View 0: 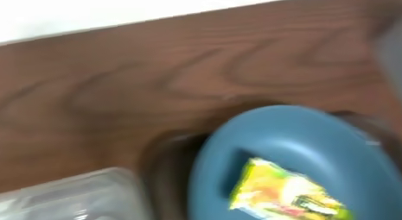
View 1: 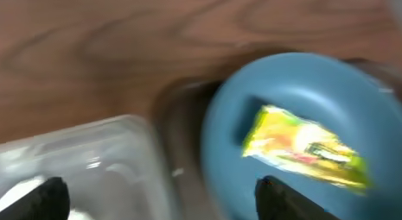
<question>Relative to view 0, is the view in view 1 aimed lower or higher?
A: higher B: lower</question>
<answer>B: lower</answer>
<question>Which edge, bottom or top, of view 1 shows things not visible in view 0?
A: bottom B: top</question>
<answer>A: bottom</answer>
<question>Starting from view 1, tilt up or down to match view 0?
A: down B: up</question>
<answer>B: up</answer>
